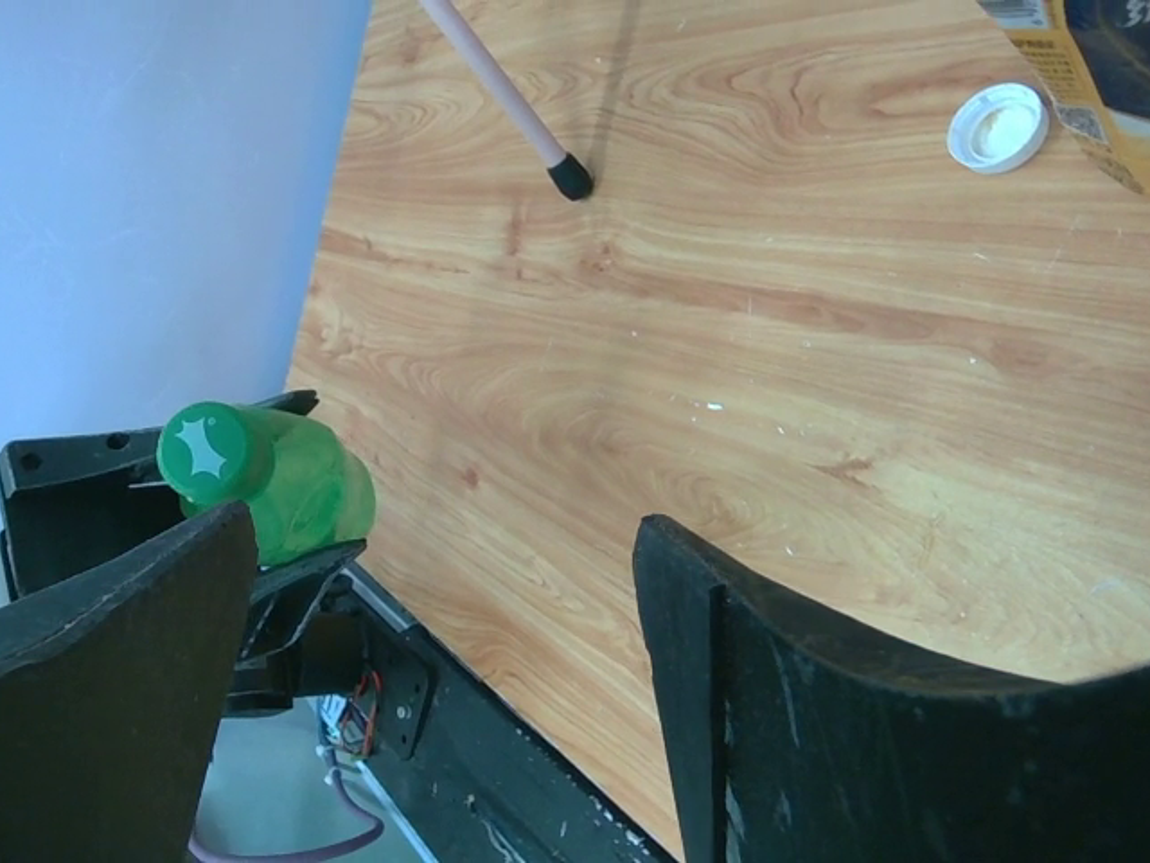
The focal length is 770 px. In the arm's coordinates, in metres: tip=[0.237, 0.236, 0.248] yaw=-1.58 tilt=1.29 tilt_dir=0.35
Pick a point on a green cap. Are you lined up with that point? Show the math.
Green cap: at (212, 448)
Where the gripper would land if it went straight down: (950, 561)
Error right in the image: about -0.098 m
Error up in the image: about 0.029 m
Image right, in the arm's axes = (cos(yaw), sin(yaw)) = (cos(-1.58), sin(-1.58)) = (-0.009, -1.000)
Image up, in the arm's axes = (-sin(yaw), cos(yaw)) = (1.000, -0.009)
Move = error right * image right + error up * image up = -0.098 * (-0.009, -1.000) + 0.029 * (1.000, -0.009) = (0.030, 0.098) m
Target = tip + move = (0.237, 0.236) + (0.030, 0.098) = (0.267, 0.334) m
Distance to move = sqrt(0.030^2 + 0.098^2) = 0.102 m
Lined up (within 0.02 m)? 0.102 >= 0.02, so no
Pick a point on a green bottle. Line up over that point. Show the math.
Green bottle: at (259, 457)
Where the gripper would land if it went straight down: (950, 561)
Error right in the image: about -0.095 m
Error up in the image: about 0.028 m
Image right, in the arm's axes = (cos(yaw), sin(yaw)) = (cos(-1.58), sin(-1.58)) = (-0.009, -1.000)
Image up, in the arm's axes = (-sin(yaw), cos(yaw)) = (1.000, -0.009)
Move = error right * image right + error up * image up = -0.095 * (-0.009, -1.000) + 0.028 * (1.000, -0.009) = (0.029, 0.095) m
Target = tip + move = (0.237, 0.236) + (0.029, 0.095) = (0.266, 0.331) m
Distance to move = sqrt(0.029^2 + 0.095^2) = 0.099 m
Lined up before moving (within 0.02 m)? 0.099 >= 0.02, so no
